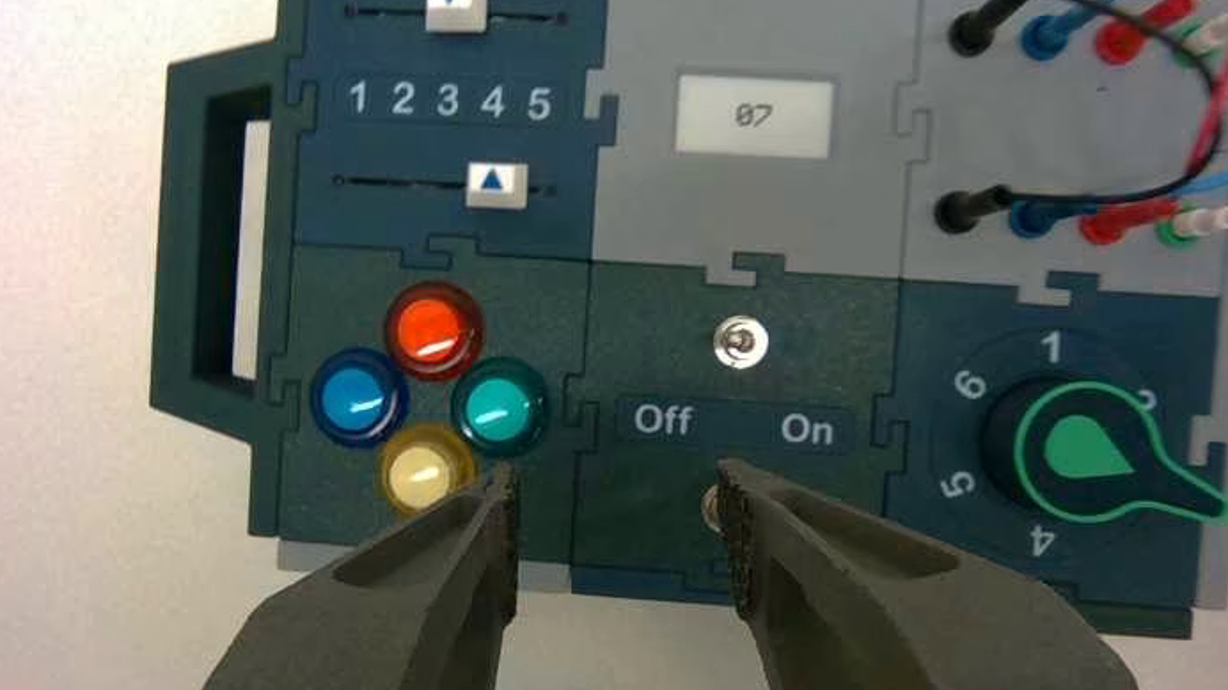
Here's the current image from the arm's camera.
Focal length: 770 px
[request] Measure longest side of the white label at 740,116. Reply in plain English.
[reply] Around 4.7 cm long.
